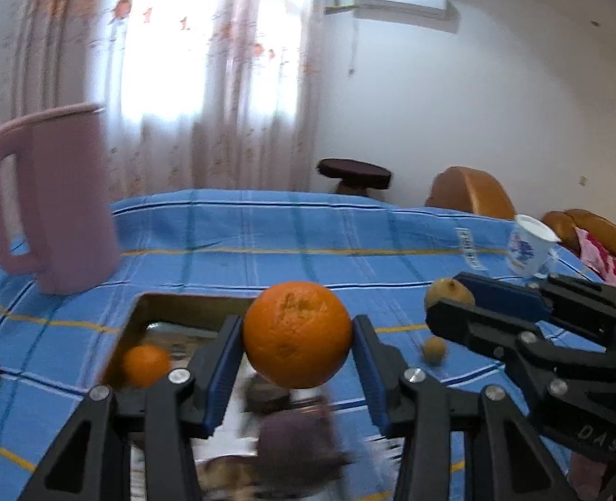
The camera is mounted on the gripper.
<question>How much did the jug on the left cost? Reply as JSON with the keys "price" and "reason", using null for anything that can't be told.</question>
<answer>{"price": null, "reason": "The photo doesn't show what the jug cost."}</answer>
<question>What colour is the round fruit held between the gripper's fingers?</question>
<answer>Orange</answer>
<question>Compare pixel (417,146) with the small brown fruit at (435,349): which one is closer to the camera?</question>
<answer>That's the small brown fruit at (435,349).</answer>
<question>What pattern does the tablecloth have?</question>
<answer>It has a pattern of crossing stripes, like a plaid or check.</answer>
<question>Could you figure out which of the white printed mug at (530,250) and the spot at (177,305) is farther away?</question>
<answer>That's the white printed mug.</answer>
